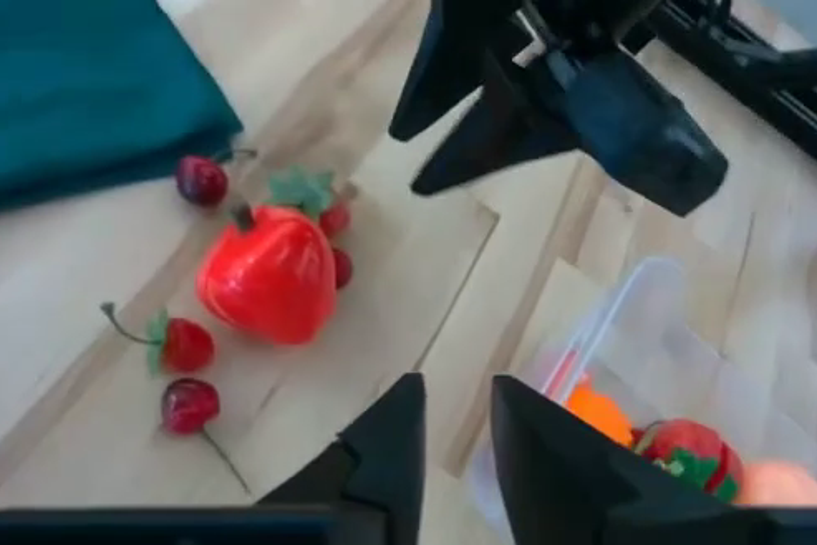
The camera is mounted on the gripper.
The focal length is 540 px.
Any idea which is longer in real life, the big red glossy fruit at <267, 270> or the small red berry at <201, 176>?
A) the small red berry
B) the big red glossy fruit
B)
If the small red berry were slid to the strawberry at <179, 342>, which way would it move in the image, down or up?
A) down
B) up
A)
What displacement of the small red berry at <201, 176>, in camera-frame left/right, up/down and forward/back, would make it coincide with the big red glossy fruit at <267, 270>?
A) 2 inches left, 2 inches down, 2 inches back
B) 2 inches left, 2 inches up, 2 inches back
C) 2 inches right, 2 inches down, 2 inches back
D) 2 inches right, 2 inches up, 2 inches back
C)
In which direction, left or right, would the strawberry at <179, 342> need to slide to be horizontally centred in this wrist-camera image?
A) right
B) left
A)
